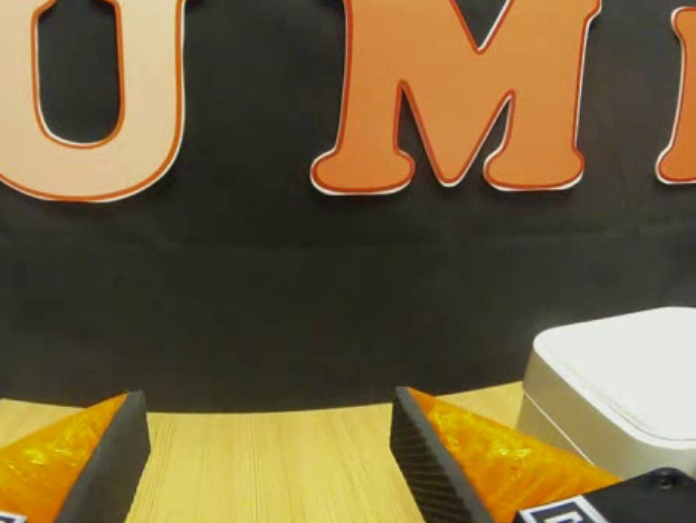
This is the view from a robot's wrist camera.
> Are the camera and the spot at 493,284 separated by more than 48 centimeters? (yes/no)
yes
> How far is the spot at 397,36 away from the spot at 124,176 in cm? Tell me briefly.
Around 34.4 centimeters, point to point.
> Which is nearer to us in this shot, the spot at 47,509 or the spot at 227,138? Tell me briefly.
It's the spot at 47,509.
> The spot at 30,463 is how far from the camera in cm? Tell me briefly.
About 9.0 centimeters from the camera.
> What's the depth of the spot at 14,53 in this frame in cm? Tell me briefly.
The spot at 14,53 sits about 40.8 centimeters away.
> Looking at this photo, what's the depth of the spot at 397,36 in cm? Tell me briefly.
I'd estimate 47.9 centimeters.
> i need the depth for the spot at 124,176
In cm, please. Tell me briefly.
Approximately 48.4 centimeters.
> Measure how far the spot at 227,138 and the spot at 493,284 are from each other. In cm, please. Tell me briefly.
38.0 centimeters
